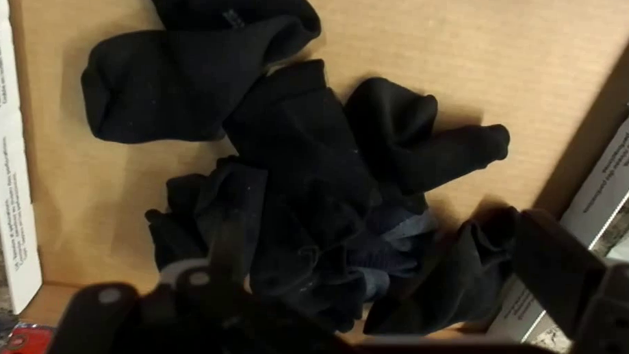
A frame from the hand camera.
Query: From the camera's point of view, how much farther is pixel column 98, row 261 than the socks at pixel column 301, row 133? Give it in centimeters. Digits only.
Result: 8.8
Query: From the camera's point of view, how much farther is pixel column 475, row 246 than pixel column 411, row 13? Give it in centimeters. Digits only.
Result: 6.3
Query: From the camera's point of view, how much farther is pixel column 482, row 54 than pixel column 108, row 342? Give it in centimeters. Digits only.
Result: 21.9
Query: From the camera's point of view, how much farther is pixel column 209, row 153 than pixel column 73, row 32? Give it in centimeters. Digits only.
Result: 4.9
